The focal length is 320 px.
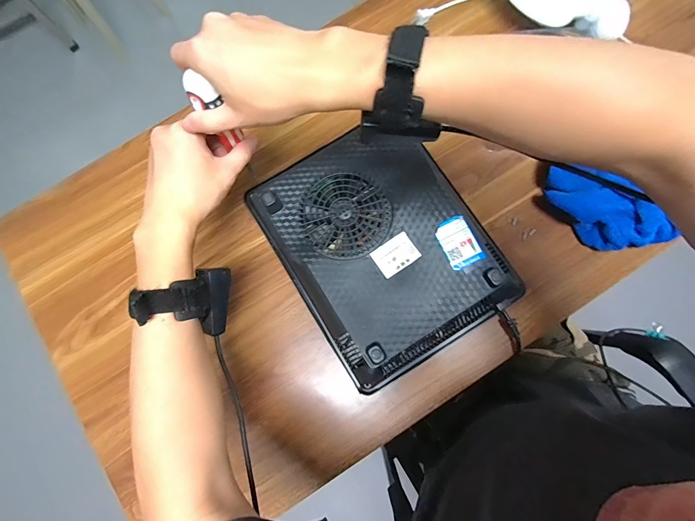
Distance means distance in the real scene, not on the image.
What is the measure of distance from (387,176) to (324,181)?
0.089 metres

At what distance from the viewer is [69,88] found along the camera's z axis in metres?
1.615

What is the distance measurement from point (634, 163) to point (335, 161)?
337 millimetres

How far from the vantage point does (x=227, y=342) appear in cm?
46.4

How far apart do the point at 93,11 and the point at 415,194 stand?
65.97 inches

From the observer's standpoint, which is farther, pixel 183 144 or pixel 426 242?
pixel 426 242

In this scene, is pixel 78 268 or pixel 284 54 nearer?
pixel 284 54

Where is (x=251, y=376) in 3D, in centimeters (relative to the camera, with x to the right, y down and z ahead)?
(-13.7, 16.4, 45.9)

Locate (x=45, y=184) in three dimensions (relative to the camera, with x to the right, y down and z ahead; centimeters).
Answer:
(-171.6, -43.3, 184.1)

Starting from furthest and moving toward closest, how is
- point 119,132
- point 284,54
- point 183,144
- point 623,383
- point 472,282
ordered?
point 119,132 → point 623,383 → point 472,282 → point 183,144 → point 284,54

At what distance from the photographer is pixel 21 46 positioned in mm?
1464

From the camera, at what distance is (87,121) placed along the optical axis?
1.730 metres

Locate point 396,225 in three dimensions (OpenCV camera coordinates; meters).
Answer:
(0.065, -0.047, 0.435)

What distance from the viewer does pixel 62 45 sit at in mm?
1467

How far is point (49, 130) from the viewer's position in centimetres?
170.5

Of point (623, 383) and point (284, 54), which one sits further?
point (623, 383)

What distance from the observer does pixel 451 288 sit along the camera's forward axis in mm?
418

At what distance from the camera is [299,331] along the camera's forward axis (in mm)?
475

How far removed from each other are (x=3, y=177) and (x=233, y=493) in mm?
2380

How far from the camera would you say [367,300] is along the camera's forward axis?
1.380ft

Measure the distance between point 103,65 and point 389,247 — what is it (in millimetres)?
1915

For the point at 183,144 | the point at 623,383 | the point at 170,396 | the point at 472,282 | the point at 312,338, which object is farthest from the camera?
the point at 623,383

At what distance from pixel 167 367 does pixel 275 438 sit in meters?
0.244
